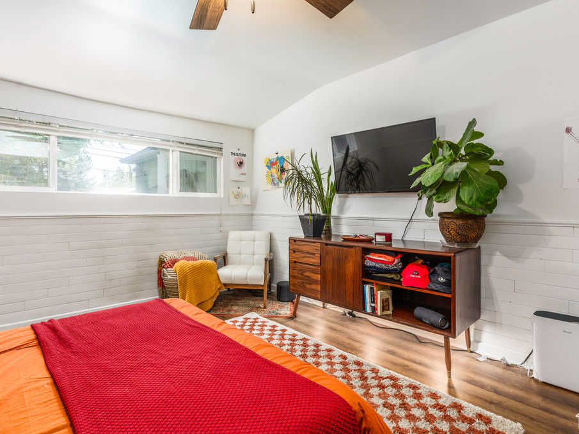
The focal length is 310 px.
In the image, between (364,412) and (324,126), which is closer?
(364,412)

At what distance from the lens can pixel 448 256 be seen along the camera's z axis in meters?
2.50

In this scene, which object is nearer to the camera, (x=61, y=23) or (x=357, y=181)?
(x=61, y=23)

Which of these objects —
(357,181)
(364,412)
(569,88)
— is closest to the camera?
(364,412)

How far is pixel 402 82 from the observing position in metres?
3.01

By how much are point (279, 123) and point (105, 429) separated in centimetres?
405

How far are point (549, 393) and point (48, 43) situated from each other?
14.7 feet

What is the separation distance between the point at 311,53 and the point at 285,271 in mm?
2702

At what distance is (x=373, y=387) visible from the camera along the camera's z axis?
6.73ft

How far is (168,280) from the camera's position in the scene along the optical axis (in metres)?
3.26

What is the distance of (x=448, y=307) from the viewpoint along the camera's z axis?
8.61ft

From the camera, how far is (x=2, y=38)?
2324 millimetres

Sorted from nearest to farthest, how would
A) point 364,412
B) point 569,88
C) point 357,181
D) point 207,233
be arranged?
point 364,412
point 569,88
point 357,181
point 207,233

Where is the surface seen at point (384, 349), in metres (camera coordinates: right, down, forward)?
(0.80, 1.12, 2.62)

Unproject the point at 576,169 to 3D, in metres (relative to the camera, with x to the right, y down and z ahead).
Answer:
(1.95, -0.33, 2.17)

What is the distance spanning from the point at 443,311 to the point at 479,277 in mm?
397

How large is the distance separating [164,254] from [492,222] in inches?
133

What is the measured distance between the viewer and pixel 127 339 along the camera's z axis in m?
1.43

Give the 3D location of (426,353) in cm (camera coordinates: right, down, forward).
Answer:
(111, 112, 255)

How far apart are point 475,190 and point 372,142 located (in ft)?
3.84

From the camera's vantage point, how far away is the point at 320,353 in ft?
8.20

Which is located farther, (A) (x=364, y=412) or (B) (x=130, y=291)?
(B) (x=130, y=291)

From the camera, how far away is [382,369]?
2275 millimetres
